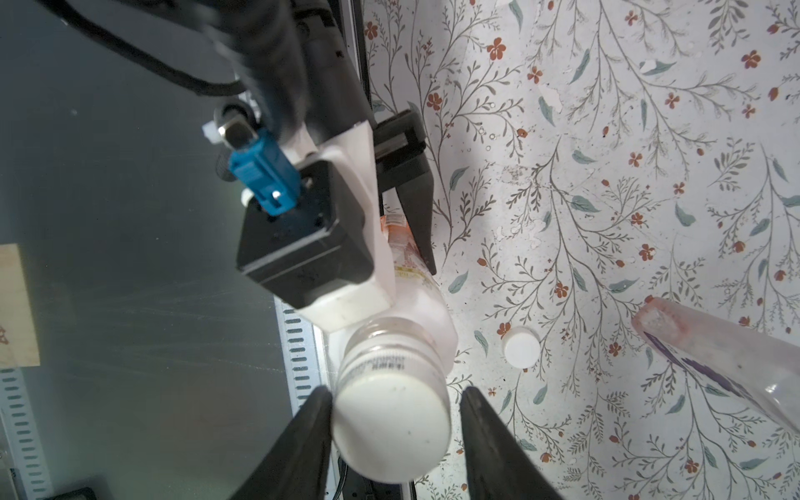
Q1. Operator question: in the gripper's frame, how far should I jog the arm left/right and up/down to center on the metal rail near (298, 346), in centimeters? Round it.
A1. left by 12 cm, down by 16 cm

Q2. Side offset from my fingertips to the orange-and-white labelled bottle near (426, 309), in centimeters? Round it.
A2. right by 1 cm

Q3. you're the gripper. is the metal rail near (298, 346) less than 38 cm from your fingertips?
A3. yes

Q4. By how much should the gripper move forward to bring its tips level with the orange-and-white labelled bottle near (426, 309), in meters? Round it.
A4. ~0.03 m

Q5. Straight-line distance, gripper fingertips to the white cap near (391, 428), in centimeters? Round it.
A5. ~1 cm

